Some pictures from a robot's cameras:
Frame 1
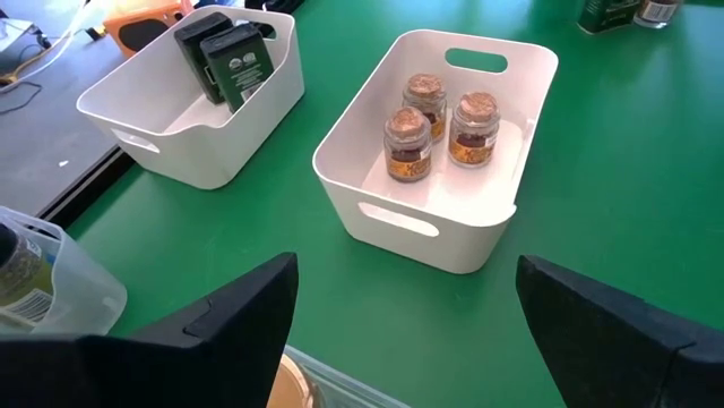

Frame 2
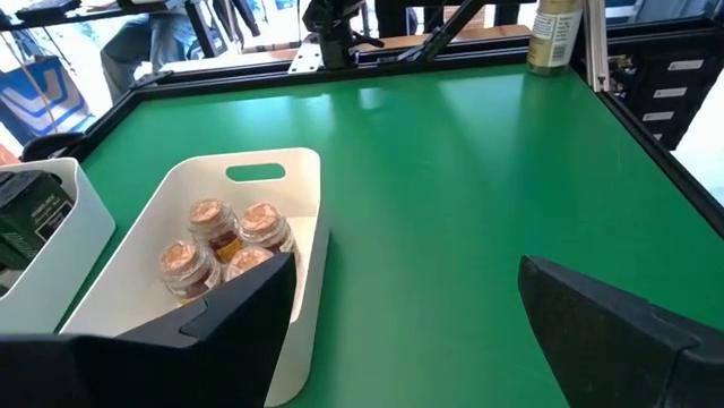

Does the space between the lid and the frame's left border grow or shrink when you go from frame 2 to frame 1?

grow

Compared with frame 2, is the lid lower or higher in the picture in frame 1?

higher

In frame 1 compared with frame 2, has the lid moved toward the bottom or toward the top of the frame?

toward the top

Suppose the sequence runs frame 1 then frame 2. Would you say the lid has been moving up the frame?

no

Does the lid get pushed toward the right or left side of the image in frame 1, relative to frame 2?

right

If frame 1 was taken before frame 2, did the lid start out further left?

no

